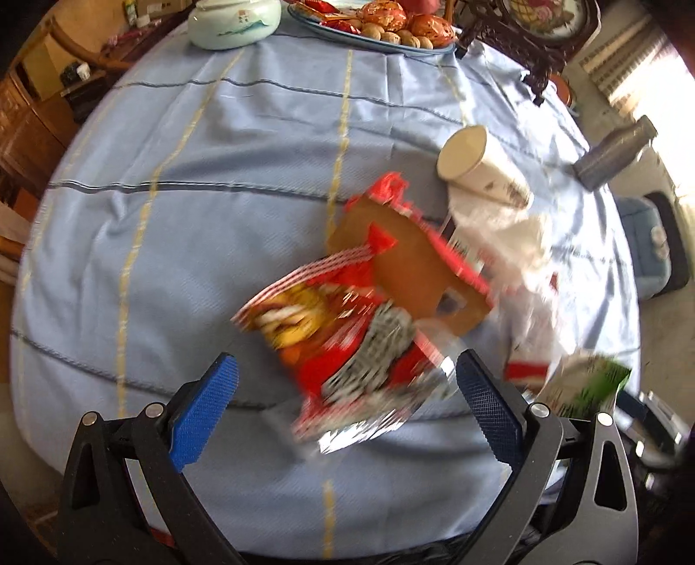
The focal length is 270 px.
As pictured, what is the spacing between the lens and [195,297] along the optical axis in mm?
164

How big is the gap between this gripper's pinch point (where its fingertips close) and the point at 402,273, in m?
0.064

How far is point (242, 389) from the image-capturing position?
0.155 metres

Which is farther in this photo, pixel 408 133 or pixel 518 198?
pixel 408 133

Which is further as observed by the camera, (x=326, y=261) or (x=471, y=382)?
(x=326, y=261)

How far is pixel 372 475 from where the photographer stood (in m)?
0.154

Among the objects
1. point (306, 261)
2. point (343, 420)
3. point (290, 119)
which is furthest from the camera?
point (290, 119)

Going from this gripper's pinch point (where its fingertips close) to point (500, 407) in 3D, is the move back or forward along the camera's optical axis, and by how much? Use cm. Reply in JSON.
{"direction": "back", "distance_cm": 6.1}

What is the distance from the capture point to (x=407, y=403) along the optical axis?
0.110m

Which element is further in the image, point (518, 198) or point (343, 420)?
point (518, 198)

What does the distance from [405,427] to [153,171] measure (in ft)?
0.971

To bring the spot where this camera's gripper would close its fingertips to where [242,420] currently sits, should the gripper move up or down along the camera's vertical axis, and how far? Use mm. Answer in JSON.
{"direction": "down", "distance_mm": 59}

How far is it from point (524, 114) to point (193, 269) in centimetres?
55.5

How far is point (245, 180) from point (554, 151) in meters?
0.497

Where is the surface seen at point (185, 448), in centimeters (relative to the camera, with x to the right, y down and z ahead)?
(-5.0, 5.3, 5.9)

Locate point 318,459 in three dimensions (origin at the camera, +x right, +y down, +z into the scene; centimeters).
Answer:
(-2.0, 12.3, 15.1)

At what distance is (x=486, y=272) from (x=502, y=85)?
463mm

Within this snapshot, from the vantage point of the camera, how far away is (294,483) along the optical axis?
141 mm

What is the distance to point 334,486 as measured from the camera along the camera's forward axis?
0.145m

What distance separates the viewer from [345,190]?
0.211 meters

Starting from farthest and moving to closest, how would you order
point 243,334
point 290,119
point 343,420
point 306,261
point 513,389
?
point 290,119 > point 306,261 > point 243,334 > point 343,420 > point 513,389

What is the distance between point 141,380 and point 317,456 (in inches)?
5.37

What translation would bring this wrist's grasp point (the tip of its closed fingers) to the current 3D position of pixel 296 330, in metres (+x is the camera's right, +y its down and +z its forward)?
(-0.026, -0.008, 0.003)

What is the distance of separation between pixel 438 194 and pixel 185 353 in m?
0.246

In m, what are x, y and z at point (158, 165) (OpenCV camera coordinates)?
(-0.171, -0.102, 0.181)

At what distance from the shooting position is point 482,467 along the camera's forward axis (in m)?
0.166

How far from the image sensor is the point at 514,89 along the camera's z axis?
374mm
